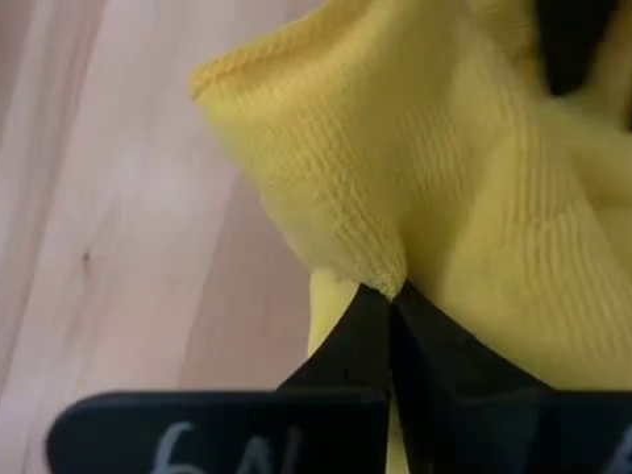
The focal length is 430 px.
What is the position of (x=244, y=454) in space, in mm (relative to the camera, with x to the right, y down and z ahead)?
(-6, 19, 38)

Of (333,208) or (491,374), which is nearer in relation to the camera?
(491,374)

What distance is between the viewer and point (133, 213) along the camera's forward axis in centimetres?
18.7

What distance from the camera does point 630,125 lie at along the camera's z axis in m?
0.108

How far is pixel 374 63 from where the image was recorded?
101 mm

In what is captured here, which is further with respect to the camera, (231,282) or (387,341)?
(231,282)

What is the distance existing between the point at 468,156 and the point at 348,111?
0.032m

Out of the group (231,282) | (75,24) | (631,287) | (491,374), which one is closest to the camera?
(491,374)

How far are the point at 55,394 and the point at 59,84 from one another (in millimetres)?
143

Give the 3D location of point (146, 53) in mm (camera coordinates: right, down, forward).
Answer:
(-71, -78, 187)

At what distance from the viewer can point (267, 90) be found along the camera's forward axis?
0.348 feet

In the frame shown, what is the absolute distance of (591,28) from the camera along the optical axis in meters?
0.107

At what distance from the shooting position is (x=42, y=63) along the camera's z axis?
21.5 centimetres

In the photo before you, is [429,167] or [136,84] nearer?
[429,167]

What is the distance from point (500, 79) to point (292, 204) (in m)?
0.060

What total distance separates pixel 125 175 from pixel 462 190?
0.146 m

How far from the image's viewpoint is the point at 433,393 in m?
0.066

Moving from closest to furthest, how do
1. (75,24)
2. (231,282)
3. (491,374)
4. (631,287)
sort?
(491,374) < (631,287) < (231,282) < (75,24)

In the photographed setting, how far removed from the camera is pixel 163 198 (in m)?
0.180

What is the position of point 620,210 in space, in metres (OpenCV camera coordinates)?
(0.081, -0.007, 0.106)

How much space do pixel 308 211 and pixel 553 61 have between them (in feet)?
0.257

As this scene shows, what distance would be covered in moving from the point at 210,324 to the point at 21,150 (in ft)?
0.449

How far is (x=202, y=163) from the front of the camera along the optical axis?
0.566 feet
